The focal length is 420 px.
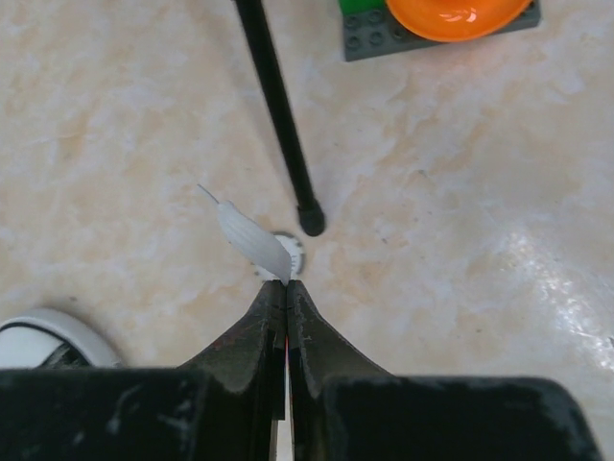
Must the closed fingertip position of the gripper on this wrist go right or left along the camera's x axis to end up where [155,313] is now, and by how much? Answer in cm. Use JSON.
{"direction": "left", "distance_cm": 11.1}

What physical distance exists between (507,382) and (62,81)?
45.2 centimetres

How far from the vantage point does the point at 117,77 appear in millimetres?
364

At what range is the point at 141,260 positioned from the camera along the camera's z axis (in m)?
0.333

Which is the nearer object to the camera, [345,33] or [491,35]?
[491,35]

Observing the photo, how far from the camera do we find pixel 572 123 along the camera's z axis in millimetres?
262

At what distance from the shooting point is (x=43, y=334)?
0.309 meters

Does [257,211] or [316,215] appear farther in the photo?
[257,211]

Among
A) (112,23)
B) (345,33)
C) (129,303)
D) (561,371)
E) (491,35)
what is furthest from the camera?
(112,23)

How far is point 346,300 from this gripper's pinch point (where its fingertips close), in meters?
0.143

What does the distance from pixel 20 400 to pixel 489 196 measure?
0.915 ft

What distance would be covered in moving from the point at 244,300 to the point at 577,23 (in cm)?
28.9

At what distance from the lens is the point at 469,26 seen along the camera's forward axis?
263mm

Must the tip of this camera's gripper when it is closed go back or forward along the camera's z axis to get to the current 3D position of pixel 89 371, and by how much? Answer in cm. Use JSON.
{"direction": "back", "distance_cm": 11.5}

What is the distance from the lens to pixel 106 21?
37.7 centimetres

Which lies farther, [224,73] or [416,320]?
[224,73]

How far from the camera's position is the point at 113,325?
13.07 inches

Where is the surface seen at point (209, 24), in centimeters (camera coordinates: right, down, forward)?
(-8.2, -17.3, 34.5)

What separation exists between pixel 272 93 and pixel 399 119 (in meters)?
0.113

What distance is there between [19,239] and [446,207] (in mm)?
368

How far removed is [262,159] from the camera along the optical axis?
1.036 ft

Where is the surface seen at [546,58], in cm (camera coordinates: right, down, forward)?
(15.6, -11.2, 27.2)

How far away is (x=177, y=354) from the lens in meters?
0.313

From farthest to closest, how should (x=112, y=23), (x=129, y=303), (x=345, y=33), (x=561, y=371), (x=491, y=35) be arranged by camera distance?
1. (x=112, y=23)
2. (x=129, y=303)
3. (x=345, y=33)
4. (x=491, y=35)
5. (x=561, y=371)

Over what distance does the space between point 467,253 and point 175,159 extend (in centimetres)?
23.3

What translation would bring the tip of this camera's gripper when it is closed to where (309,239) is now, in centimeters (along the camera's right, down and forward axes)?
(0.9, -1.5, 14.9)

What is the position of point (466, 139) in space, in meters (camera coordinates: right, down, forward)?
(0.106, -0.060, 0.278)
